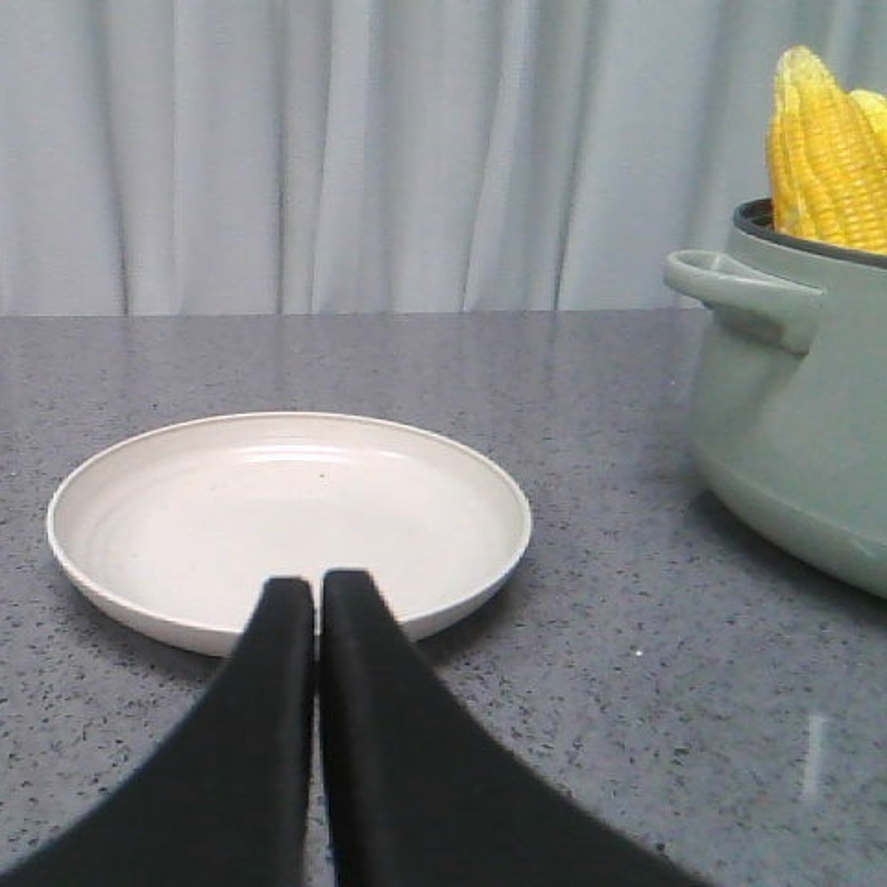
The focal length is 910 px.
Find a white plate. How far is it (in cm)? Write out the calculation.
Pixel: (172, 527)
Edge pixels: (54, 551), (529, 507)
Apparent size = √((529 − 54)² + (551 − 507)²) = 477 px
Actual size ≈ 18.8 cm
Depth = focal length × actual size ÷ apparent size = 910 × 18.8 ÷ 477 = 35.9 cm
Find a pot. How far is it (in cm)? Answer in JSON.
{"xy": [808, 396], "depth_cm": 34.5}
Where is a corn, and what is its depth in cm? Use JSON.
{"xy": [838, 194], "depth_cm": 37.2}
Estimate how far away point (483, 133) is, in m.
0.75
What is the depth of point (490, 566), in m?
0.35
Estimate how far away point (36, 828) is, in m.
0.25
